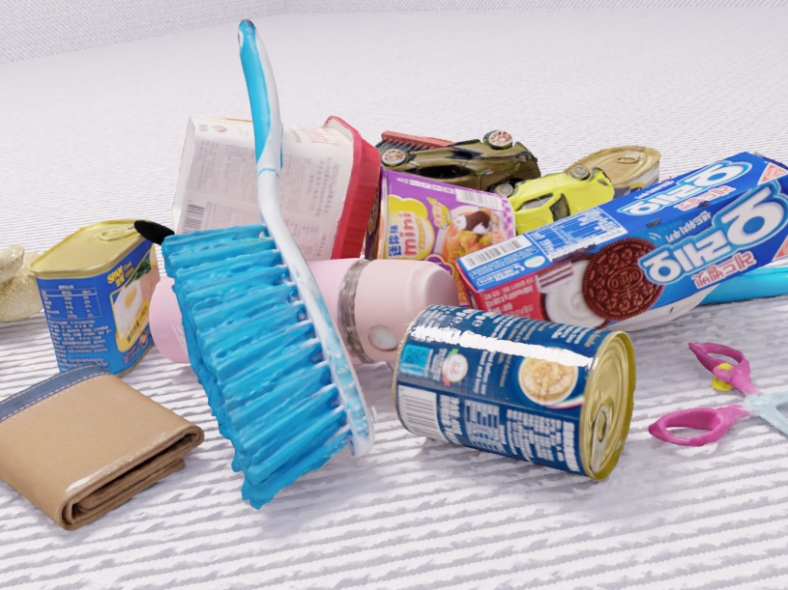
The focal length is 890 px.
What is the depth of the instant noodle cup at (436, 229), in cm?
64.3
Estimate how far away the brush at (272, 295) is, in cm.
51.6
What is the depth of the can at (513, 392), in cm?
47.0
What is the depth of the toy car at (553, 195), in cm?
69.1
